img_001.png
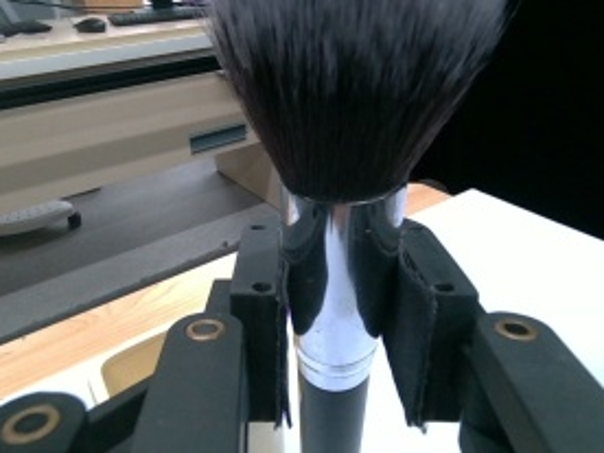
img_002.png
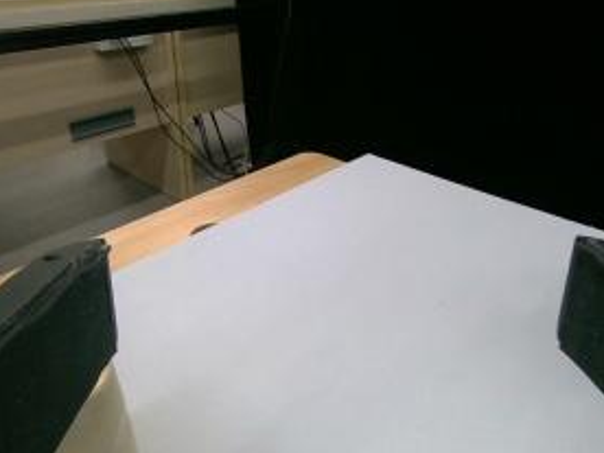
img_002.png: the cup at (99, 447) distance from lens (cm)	17.3
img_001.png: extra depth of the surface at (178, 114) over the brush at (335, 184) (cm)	141.5
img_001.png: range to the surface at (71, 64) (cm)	120.5
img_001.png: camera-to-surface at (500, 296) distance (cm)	46.9
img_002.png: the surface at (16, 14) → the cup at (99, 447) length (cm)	118.7
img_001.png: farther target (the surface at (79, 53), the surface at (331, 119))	surface at (79, 53)
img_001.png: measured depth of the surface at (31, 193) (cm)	132.0
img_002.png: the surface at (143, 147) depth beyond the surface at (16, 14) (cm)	78.4
